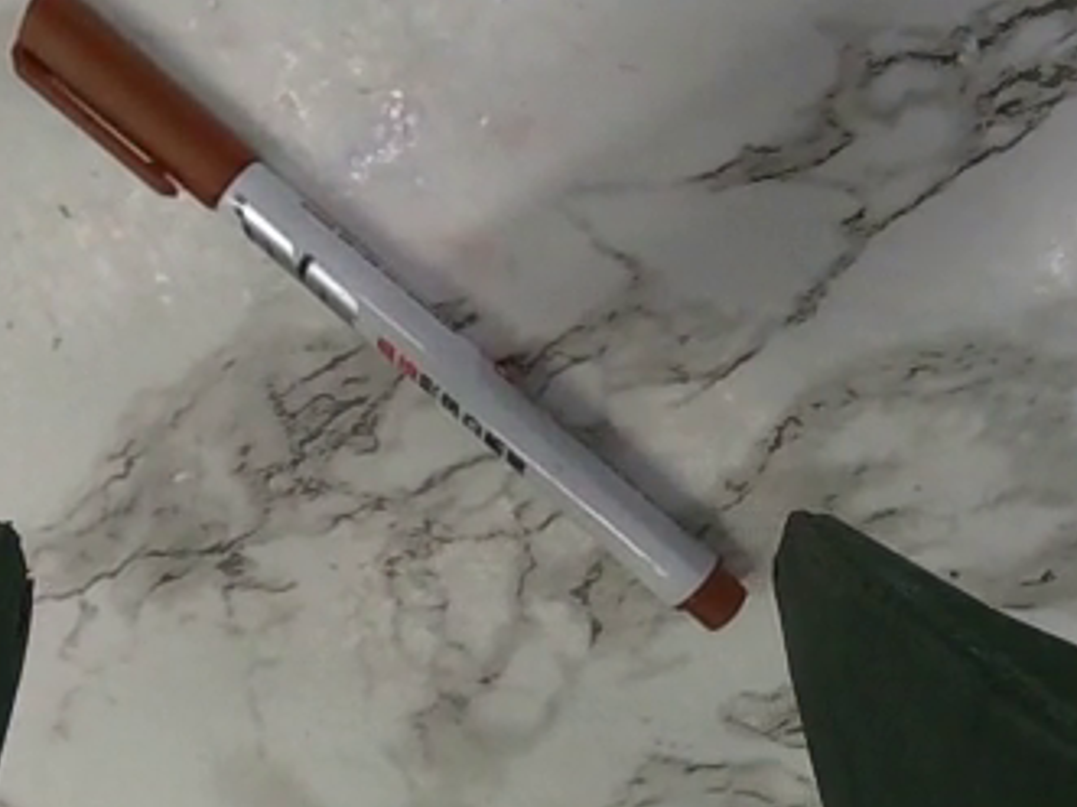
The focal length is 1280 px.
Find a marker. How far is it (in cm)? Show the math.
Location: (92, 73)
Edges: (26, 17), (730, 620)
Size in the image = sqrt((730 - 26)**2 + (620 - 17)**2) = 927 px
Physical size ~ 14.2 cm
Distance = focal length * physical size / size in the image = 1280 * 14.2 / 927 = 19.6 cm
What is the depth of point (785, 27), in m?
0.171
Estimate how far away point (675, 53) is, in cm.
17.6
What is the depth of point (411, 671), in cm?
22.5
